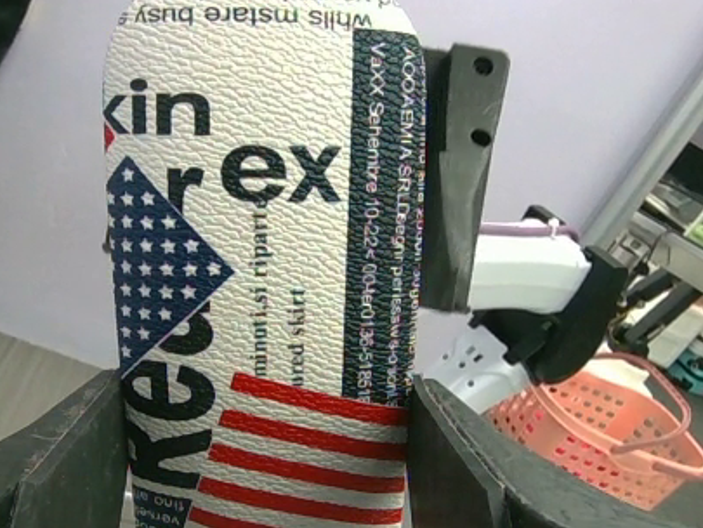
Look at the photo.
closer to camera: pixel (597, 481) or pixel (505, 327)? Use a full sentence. For pixel (597, 481) versus pixel (505, 327), closer to the camera is pixel (505, 327).
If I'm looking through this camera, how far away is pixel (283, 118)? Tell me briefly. The camera's distance to pixel (283, 118) comes out to 11.9 centimetres.
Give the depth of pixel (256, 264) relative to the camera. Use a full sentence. From the viewpoint of this photo, pixel (256, 264) is 12.3 centimetres away.
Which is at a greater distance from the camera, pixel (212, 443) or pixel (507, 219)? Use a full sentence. From the camera's viewpoint, the farther of pixel (212, 443) and pixel (507, 219) is pixel (507, 219).
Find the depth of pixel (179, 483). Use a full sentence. From the look of it, pixel (179, 483) is 13.1 centimetres from the camera.
